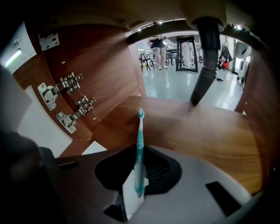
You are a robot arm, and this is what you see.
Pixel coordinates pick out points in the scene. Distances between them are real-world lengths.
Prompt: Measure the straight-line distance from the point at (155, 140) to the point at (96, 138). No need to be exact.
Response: about 168 mm

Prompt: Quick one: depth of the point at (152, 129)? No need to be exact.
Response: about 147 mm

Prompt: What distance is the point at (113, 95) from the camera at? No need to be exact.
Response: about 229 mm

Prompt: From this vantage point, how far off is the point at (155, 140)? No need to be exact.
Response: about 126 mm

